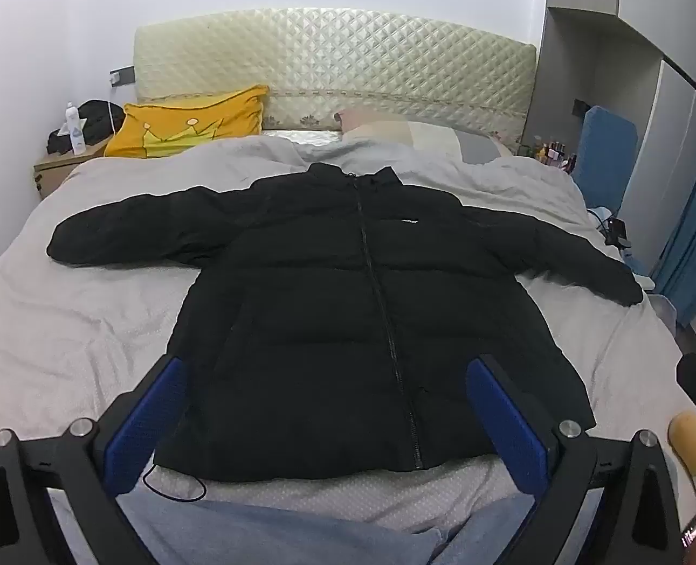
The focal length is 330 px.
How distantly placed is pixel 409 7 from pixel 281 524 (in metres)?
1.53

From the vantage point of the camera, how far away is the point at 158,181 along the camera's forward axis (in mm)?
730

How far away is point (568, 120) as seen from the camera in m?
1.22

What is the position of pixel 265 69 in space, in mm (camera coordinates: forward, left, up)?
(1049, 306, 811)

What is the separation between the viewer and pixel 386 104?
1173 millimetres

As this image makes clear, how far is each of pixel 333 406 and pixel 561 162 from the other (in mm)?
1626

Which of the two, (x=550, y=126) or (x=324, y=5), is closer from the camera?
(x=324, y=5)

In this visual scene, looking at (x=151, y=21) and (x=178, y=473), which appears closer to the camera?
(x=178, y=473)

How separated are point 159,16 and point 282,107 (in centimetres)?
72.7

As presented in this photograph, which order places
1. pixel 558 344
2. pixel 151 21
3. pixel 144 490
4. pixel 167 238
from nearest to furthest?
pixel 144 490
pixel 558 344
pixel 167 238
pixel 151 21

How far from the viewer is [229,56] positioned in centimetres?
99.4

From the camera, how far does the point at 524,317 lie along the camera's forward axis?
0.47m

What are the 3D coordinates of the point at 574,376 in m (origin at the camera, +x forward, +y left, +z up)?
(0.373, -0.320, -0.136)

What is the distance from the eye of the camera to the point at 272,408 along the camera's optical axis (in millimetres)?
320

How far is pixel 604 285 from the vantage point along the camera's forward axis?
0.57 meters

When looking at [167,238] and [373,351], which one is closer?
[373,351]

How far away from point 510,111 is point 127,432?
5.142 feet

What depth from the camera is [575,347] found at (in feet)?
1.51

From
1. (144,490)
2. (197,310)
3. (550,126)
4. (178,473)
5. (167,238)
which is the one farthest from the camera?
(550,126)

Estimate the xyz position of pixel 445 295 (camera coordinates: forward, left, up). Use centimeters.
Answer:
(48.6, -14.6, -2.1)

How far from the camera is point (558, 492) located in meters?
0.05

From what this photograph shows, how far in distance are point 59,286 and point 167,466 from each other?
45.5cm

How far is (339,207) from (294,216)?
99mm
